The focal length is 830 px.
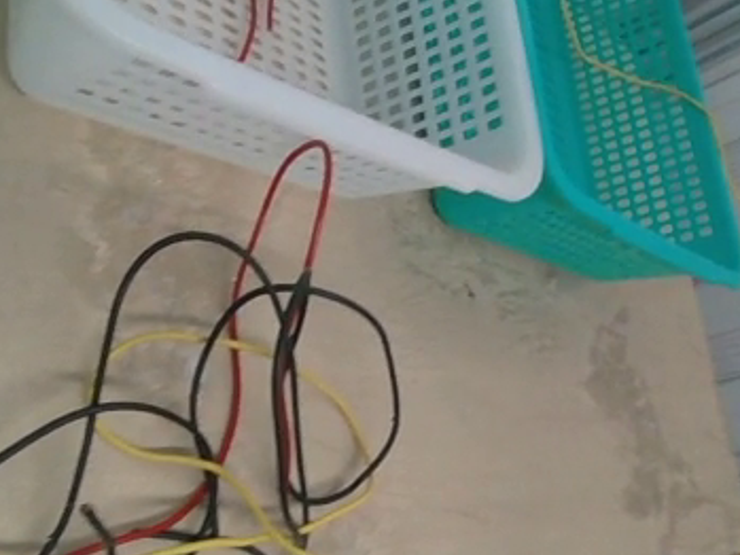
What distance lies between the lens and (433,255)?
506mm

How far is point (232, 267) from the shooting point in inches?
15.32

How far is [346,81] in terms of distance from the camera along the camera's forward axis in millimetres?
483

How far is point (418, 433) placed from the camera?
17.49 inches

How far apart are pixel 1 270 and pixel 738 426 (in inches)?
28.47

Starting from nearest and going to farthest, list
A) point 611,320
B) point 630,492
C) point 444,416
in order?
point 444,416
point 630,492
point 611,320

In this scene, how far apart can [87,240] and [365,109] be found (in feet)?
0.630

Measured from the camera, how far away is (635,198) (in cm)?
65.1

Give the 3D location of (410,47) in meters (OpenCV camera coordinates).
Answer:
(0.023, -0.129, 0.467)

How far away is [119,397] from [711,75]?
2.567 ft

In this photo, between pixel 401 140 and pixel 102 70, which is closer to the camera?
pixel 102 70

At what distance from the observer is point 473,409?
0.486 m

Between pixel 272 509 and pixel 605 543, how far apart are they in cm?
27.7

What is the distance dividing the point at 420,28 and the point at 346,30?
50mm

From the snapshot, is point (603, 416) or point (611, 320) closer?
point (603, 416)

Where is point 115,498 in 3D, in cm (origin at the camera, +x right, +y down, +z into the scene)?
(-9.6, 8.4, 31.2)

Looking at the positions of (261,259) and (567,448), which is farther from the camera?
(567,448)

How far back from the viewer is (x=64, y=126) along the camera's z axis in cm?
34.9

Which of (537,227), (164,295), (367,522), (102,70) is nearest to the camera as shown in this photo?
(102,70)

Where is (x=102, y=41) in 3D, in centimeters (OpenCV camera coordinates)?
(-8.1, -7.1, 25.1)

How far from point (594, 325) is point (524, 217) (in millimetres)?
178

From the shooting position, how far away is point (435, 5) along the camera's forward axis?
0.465 meters

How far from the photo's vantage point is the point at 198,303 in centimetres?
36.9
